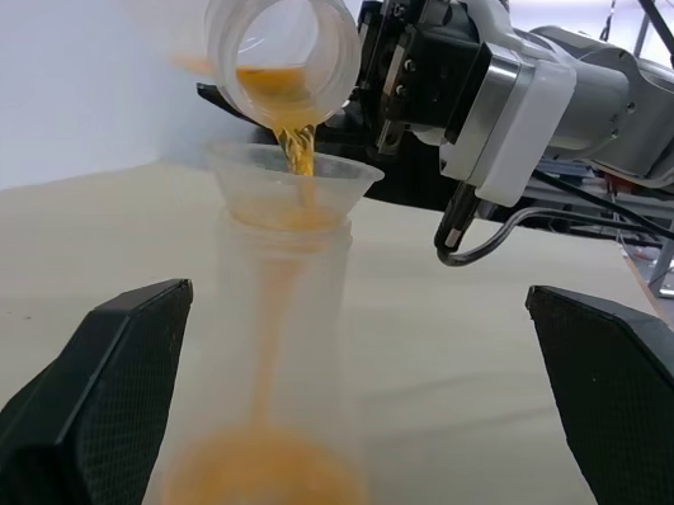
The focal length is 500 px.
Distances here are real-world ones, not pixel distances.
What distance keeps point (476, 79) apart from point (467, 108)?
0.010m

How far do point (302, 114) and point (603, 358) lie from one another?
139 millimetres

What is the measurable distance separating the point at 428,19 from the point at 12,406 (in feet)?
0.572

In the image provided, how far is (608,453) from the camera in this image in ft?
0.238

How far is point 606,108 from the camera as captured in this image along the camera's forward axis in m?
0.226

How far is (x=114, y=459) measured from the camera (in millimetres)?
64

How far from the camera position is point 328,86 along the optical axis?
180 mm

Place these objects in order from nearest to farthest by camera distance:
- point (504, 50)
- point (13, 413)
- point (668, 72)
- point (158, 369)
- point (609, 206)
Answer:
point (13, 413), point (158, 369), point (504, 50), point (668, 72), point (609, 206)

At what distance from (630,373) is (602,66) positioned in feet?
0.662

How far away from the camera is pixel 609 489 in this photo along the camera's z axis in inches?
2.85

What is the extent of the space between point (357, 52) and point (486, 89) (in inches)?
1.84

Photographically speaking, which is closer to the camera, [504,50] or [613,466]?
[613,466]

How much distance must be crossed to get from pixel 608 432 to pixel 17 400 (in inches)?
3.18

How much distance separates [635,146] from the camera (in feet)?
0.817

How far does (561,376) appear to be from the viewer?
0.087 meters

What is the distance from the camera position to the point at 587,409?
0.079 metres

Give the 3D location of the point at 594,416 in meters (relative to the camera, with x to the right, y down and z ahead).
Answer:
(0.040, 0.025, 0.076)

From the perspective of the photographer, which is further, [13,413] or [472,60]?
[472,60]

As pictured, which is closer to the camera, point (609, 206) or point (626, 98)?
point (626, 98)

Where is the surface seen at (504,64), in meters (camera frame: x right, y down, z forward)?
(0.055, -0.062, 0.166)

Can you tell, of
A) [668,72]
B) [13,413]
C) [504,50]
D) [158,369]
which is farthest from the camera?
[668,72]

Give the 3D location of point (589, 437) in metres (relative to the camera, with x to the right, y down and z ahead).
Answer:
(0.040, 0.029, 0.078)

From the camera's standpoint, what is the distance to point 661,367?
0.213ft
